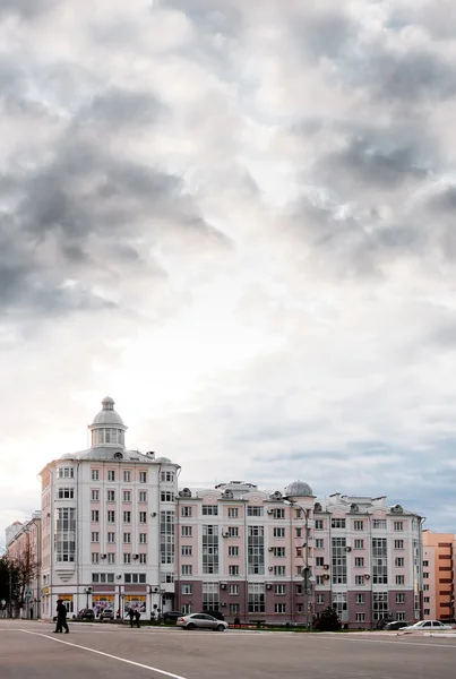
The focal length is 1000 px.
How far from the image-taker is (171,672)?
2158 cm

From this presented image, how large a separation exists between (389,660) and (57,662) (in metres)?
8.65

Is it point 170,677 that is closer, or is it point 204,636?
point 170,677

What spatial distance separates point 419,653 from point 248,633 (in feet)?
97.4

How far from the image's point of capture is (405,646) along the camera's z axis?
33.8 metres

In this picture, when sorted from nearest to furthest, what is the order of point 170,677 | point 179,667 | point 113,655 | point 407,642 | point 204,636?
point 170,677, point 179,667, point 113,655, point 407,642, point 204,636

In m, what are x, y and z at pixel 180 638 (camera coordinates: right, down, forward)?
(-2.01, 12.68, 42.38)

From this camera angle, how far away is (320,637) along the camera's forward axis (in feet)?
143

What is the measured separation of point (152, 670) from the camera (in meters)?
22.4

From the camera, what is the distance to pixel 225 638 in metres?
43.8

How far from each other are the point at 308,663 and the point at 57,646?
1302 cm

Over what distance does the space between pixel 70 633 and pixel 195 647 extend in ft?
60.3

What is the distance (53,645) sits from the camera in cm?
3562

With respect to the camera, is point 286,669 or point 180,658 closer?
point 286,669

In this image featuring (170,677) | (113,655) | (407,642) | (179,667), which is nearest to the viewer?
(170,677)

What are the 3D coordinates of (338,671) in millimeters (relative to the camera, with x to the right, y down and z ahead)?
(2440, 7307, 22000)

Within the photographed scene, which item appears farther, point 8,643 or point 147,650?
point 8,643

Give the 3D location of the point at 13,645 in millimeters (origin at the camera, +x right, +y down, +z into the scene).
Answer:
(-7767, 11058, 36125)

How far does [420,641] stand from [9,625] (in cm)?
4236

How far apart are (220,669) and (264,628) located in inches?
2254

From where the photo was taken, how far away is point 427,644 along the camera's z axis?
118 ft

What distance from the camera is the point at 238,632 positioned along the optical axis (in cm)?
6259

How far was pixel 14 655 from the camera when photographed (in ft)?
96.5
